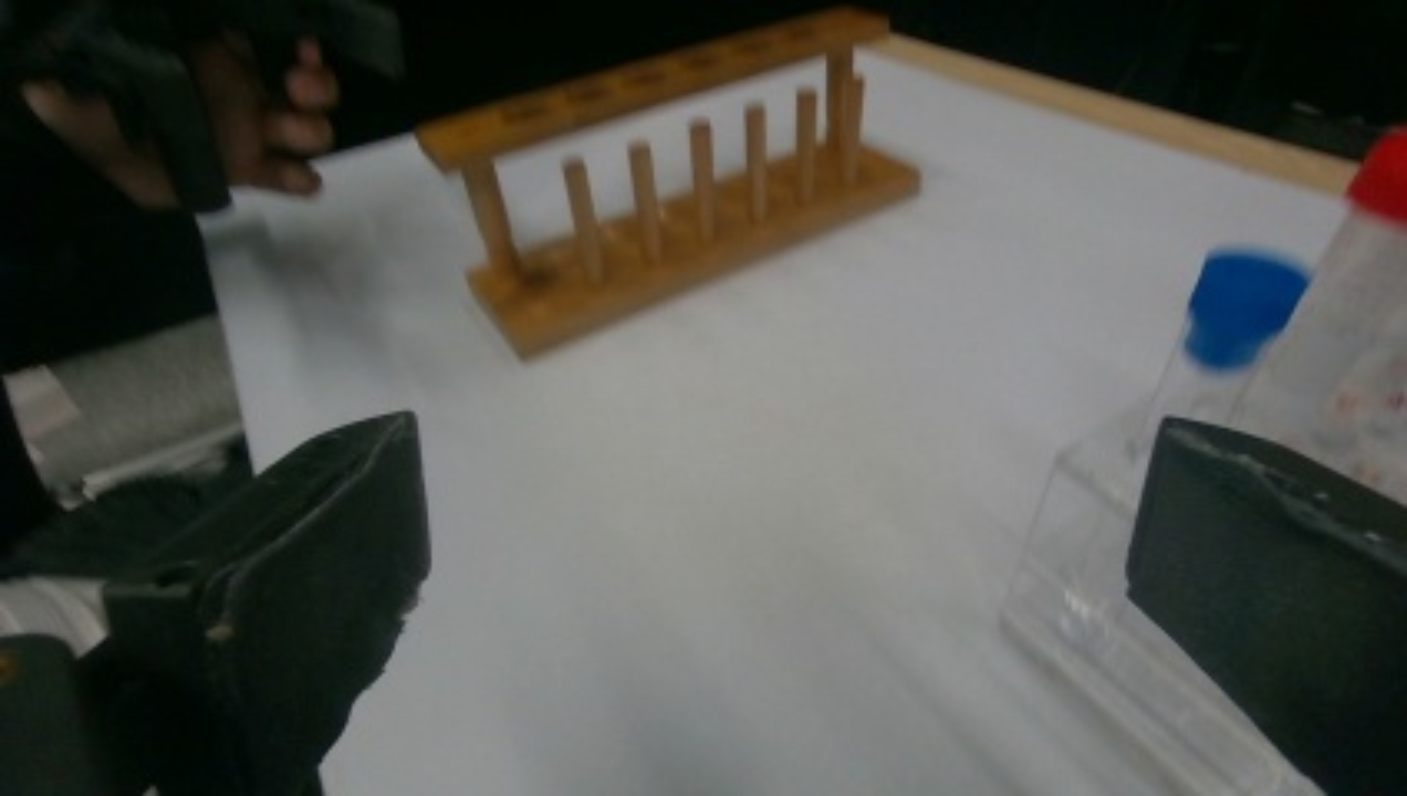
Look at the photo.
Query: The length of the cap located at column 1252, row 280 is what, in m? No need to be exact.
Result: 0.02 m.
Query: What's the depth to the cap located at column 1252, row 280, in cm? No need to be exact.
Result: 13 cm.
